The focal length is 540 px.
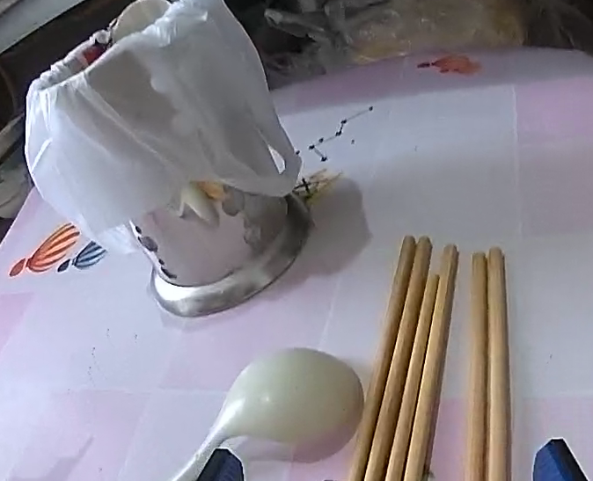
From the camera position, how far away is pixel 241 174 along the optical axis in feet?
0.947

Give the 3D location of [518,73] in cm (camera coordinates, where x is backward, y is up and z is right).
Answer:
(-42.1, 14.9, 18.3)

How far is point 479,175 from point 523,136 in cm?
5.2

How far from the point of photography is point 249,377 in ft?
0.803

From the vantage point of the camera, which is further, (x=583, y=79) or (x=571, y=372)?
(x=583, y=79)

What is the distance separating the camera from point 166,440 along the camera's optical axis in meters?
0.266

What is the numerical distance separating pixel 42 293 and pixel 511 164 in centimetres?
39.4

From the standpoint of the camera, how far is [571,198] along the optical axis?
11.23 inches

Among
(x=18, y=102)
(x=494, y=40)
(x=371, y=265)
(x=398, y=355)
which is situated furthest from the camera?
(x=18, y=102)

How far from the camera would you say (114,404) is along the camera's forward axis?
30.3 cm

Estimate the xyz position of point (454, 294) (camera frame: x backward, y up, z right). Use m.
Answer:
(-0.266, -0.027, 0.080)

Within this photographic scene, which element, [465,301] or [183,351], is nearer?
[465,301]

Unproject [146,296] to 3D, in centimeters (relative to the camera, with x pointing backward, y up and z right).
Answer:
(-37.2, -3.7, -10.7)

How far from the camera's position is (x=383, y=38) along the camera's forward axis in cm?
53.4

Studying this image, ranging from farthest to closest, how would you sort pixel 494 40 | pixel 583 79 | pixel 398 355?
pixel 494 40 > pixel 583 79 > pixel 398 355

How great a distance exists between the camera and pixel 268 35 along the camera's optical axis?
2.862 feet

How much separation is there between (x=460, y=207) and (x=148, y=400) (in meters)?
0.217

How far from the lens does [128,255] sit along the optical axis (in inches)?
16.74

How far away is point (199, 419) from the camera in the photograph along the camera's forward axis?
0.883ft

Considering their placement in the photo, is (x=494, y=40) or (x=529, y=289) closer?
(x=529, y=289)

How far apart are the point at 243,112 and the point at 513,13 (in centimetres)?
38.3

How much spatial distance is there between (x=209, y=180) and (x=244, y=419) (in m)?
0.121

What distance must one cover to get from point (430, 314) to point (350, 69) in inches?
13.39
